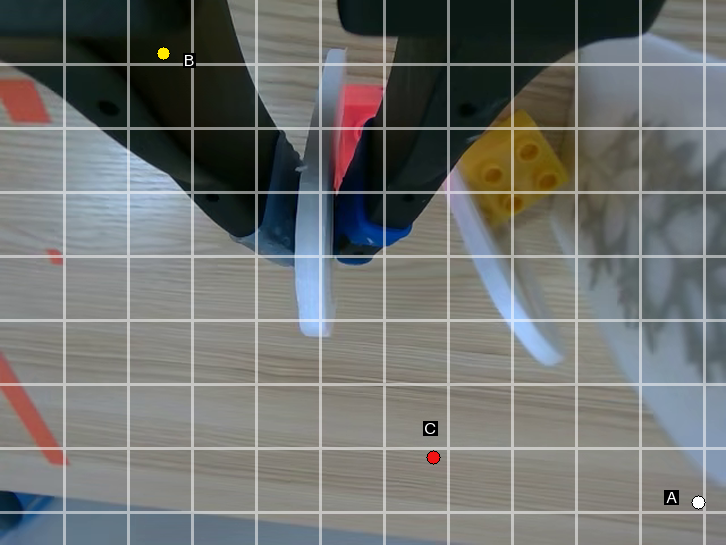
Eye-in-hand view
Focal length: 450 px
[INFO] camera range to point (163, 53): 8.6 cm
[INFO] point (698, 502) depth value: 32.7 cm
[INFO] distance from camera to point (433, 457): 32.5 cm
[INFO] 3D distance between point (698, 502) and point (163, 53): 43.4 cm
